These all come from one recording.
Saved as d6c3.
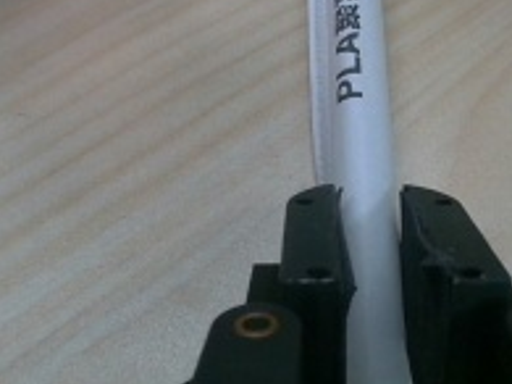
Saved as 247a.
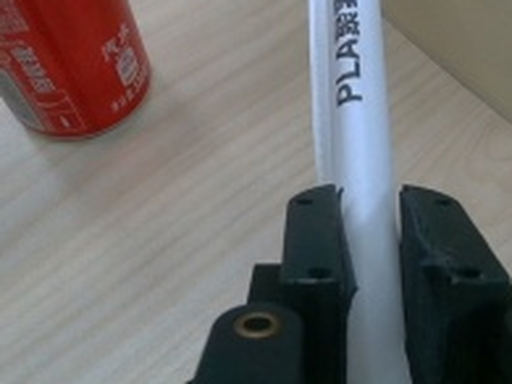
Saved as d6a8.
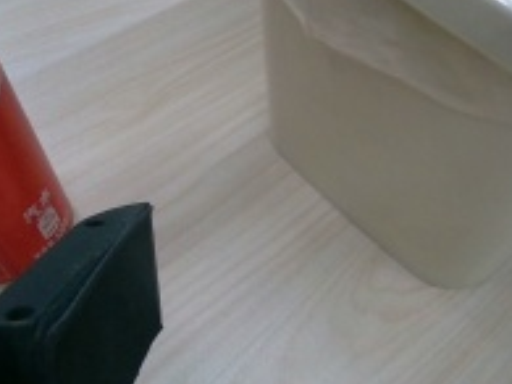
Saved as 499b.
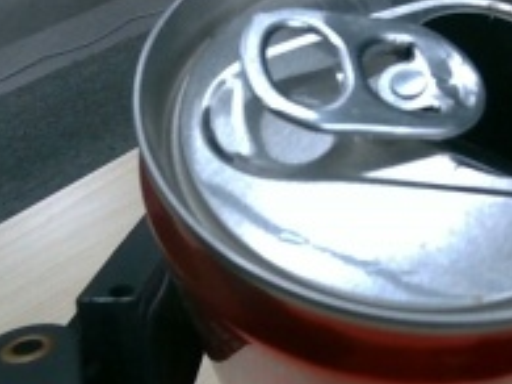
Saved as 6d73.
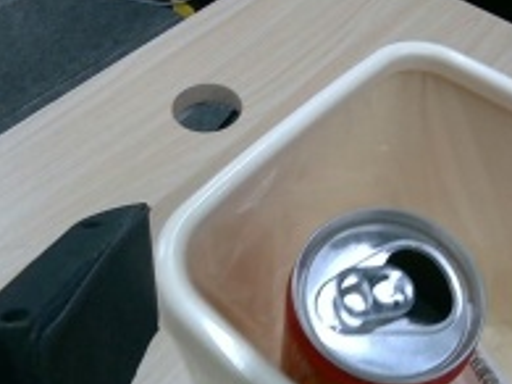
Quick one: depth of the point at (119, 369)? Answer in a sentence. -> From where the picture was taken, the point at (119, 369) is about 8.7 cm away.
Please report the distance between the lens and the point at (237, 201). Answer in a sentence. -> The point at (237, 201) sits 18.7 cm from the camera.
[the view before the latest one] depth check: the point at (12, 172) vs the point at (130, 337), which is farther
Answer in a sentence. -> Comparing the point at (130, 337) and the point at (12, 172), the more distant object is the point at (12, 172).
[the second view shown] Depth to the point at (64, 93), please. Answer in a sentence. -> The range from the camera to the point at (64, 93) is 20.6 cm.
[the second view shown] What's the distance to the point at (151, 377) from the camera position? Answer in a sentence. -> The camera is separated from the point at (151, 377) by 18.5 cm.
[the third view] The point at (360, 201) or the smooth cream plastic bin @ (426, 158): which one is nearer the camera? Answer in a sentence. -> Out of the point at (360, 201) and the smooth cream plastic bin @ (426, 158), closest to the camera is the smooth cream plastic bin @ (426, 158).
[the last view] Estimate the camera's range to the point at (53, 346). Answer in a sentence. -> The depth at the point at (53, 346) is 6.9 cm.
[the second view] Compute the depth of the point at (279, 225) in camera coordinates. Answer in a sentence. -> The point at (279, 225) sits 20.8 cm from the camera.
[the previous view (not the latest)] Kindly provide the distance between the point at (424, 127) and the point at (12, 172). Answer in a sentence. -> The vector from the point at (424, 127) to the point at (12, 172) has a length of 141.3 cm.
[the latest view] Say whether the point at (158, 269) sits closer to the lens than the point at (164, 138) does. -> Yep.
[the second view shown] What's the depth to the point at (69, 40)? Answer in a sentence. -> The camera's distance to the point at (69, 40) comes out to 19.0 cm.
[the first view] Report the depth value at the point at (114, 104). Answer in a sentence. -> The distance between the lens and the point at (114, 104) is 13.3 cm.
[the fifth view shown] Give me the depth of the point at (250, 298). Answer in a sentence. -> From the lens, the point at (250, 298) is about 22.6 cm away.
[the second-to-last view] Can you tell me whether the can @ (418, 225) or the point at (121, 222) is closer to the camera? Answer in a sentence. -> From the camera's viewpoint, the closer of the can @ (418, 225) and the point at (121, 222) is the can @ (418, 225).
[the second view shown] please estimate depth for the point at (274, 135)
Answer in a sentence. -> Measured from the camera, the point at (274, 135) is 22.7 cm away.
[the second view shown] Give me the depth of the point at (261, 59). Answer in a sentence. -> In camera coordinates, the point at (261, 59) has a depth of 24.7 cm.
